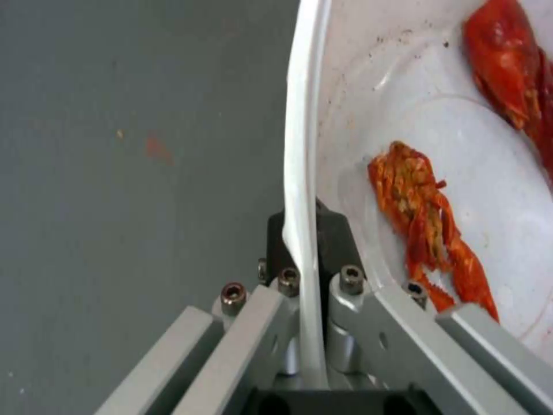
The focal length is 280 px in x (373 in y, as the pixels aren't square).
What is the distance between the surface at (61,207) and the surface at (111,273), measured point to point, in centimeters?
3.6 cm.

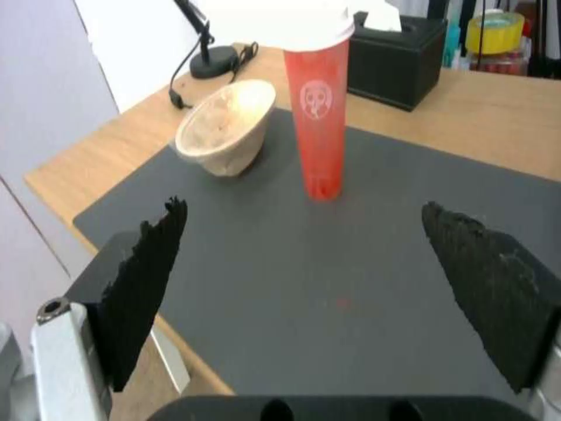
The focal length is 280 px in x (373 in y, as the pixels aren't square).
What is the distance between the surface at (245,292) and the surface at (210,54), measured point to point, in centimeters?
69.7 cm.

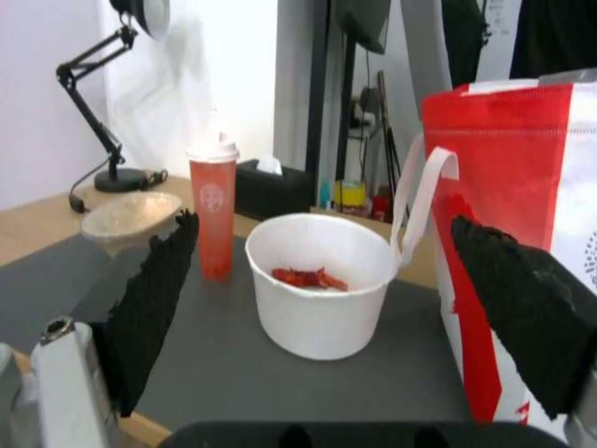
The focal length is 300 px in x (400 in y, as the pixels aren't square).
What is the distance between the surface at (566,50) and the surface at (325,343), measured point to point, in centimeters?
108.9 cm.

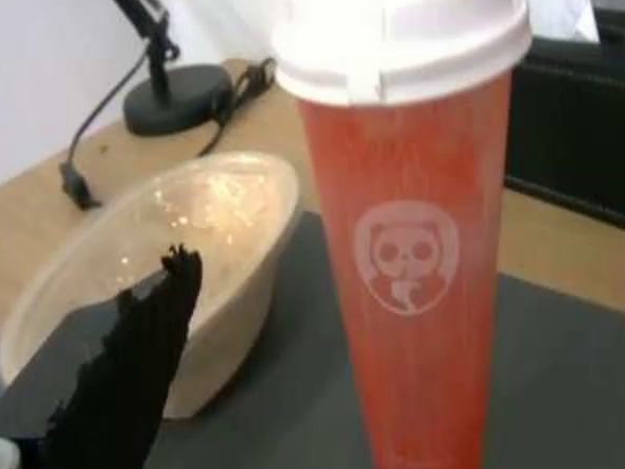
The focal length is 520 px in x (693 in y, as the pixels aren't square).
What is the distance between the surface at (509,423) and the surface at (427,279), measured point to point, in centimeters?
13.4 cm.

